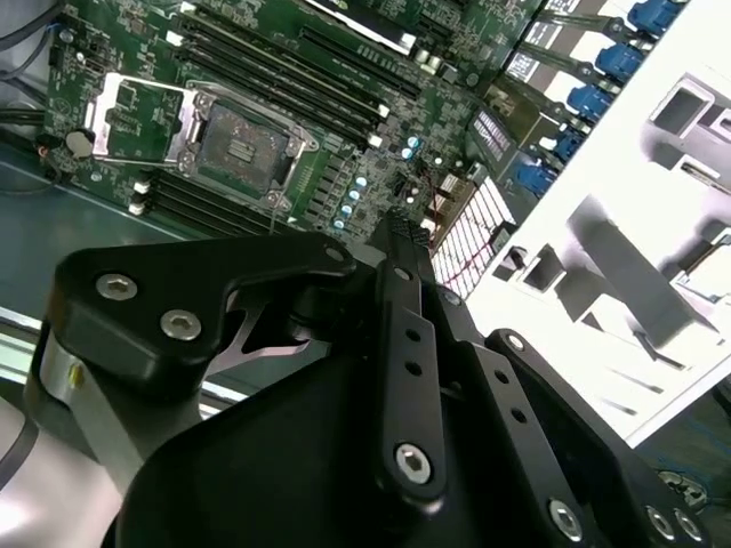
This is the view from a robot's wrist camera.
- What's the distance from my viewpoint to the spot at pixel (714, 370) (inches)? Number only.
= 18.6
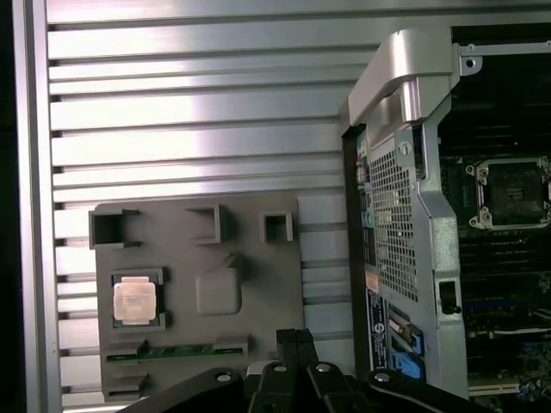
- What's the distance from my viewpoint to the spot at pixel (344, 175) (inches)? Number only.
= 14.3
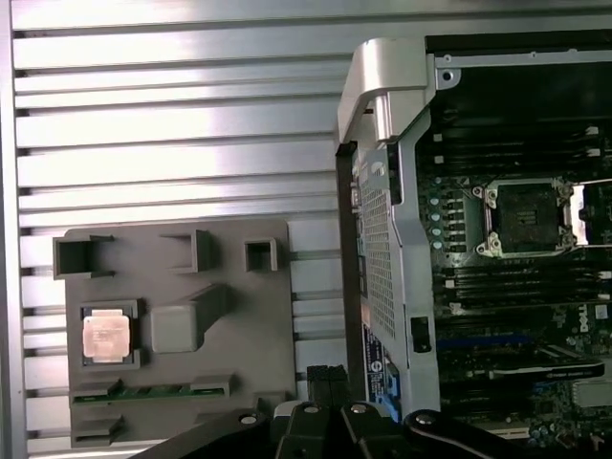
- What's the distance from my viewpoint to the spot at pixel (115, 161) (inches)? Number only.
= 14.9
